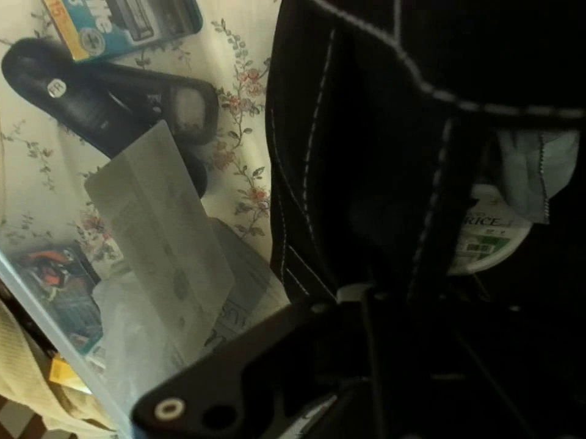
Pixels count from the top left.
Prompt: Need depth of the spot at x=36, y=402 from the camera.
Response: 55.6 cm

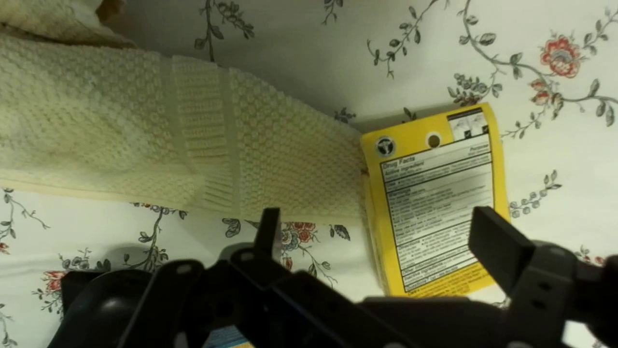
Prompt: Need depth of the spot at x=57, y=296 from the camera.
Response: 25.6 cm

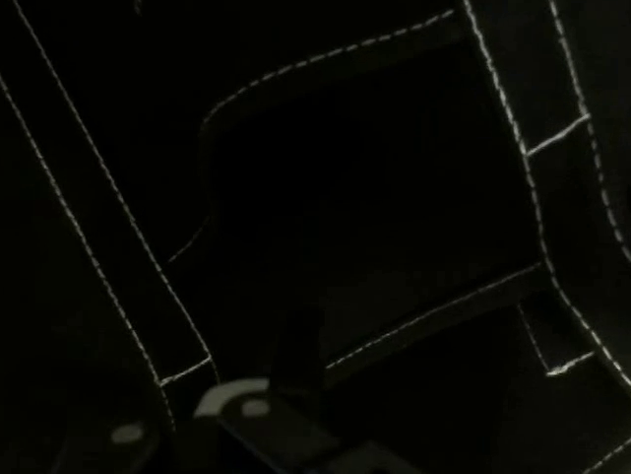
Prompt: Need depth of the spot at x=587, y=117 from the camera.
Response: 19.8 cm

